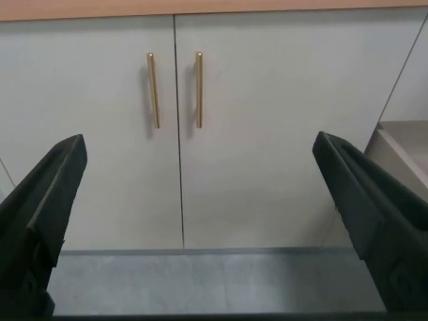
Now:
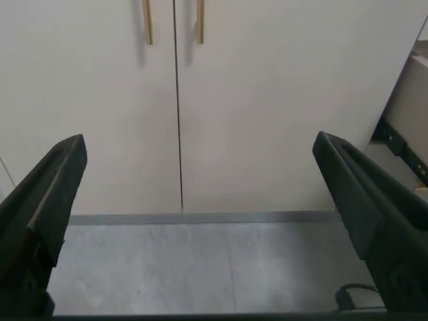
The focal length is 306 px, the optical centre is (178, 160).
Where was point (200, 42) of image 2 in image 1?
[199, 126]
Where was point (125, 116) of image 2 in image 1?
[134, 176]
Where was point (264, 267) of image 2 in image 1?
[256, 295]
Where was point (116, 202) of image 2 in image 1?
[125, 240]
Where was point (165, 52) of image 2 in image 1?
[170, 129]
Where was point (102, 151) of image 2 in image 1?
[114, 201]
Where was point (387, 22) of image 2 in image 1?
[355, 108]
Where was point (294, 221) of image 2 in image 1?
[284, 253]
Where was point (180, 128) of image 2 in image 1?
[182, 184]
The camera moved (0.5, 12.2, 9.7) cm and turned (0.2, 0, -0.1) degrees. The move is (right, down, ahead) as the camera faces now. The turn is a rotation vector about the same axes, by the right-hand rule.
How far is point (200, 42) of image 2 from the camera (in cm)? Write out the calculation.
Same point in image 1: (199, 126)
Lens distortion: small
Corrected for the turn = (199, 126) rotated by (-0.2, 0, 0.1) degrees = (199, 127)
Parallax in y = 127 − 42 = 85 px
Pixels from centre = 127 − 160 = -33 px
Depth = (focal length × move down − pixels from centre × move ahead) / parallax = (306 × 12.2 − (-33) × 9.7) / 85 = (3733.2 − (-320.1)) / 85 = 4053.3 / 85 = 47.7 cm
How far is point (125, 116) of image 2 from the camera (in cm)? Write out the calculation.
Same point in image 1: (134, 176)
Lens distortion: small
Corrected for the turn = (134, 176) rotated by (-0.2, 0, 0.1) degrees = (134, 177)
Parallax in y = 177 − 116 = 61 px
Pixels from centre = 177 − 160 = 17 px
Depth = (focal length × move down − pixels from centre × move ahead) / parallax = (306 × 12.2 − 17 × 9.7) / 61 = (3733.2 − 164.9) / 61 = 3568.3 / 61 = 58.5 cm
